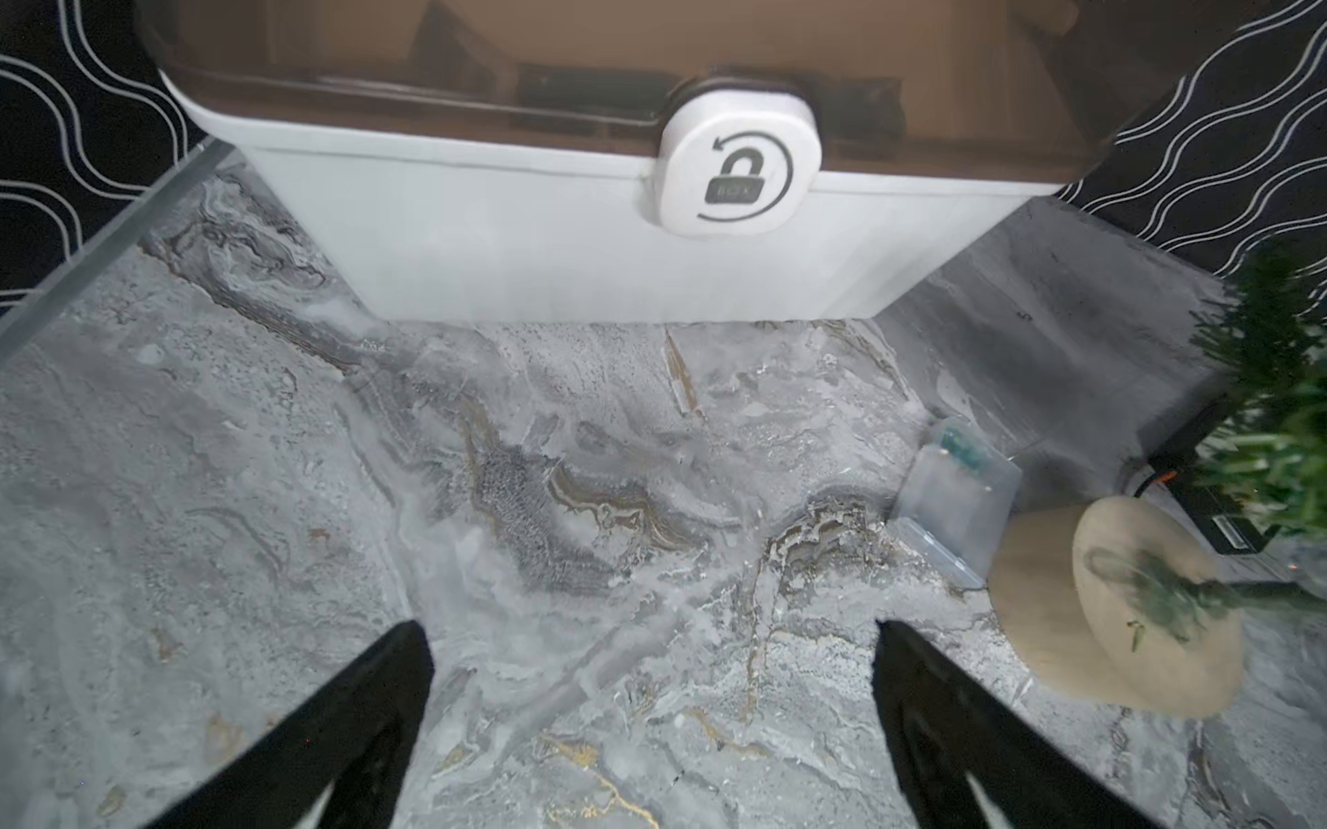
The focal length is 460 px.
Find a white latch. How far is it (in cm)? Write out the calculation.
Position in the image: (739, 148)
Edges: (658, 163), (820, 163)
Size in pixels = 820 - 658 = 162 px
Actual size ≈ 5.0 cm
Distance = focal length · actual size / size in pixels = 460 · 5.0 / 162 = 14.2 cm
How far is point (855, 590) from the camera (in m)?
0.250
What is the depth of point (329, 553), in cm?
21.1
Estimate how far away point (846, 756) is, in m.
0.220
